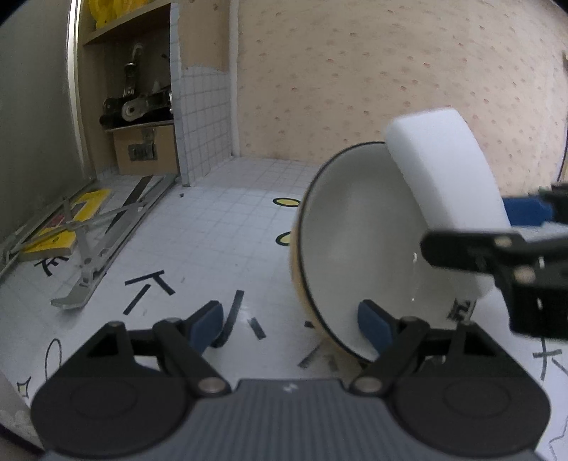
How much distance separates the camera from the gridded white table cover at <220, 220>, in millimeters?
261 millimeters
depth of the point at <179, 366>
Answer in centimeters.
6.6 centimeters
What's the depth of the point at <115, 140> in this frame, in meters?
0.347 meters
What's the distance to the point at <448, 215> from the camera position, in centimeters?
10.7 centimeters
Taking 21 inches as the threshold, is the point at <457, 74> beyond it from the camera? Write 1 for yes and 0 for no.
0
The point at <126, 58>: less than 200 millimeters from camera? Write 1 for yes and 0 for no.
0
